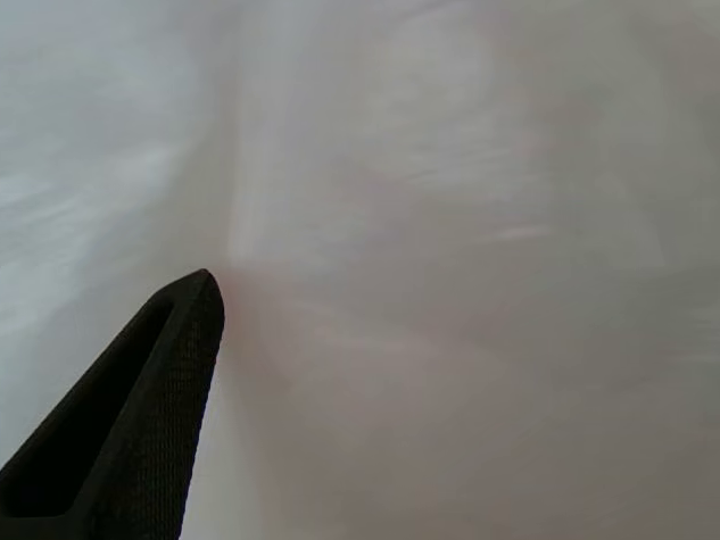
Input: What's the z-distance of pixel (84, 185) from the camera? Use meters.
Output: 0.261 m.
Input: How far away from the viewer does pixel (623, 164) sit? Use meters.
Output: 0.177 m.
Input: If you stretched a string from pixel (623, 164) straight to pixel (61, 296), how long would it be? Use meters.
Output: 0.195 m.
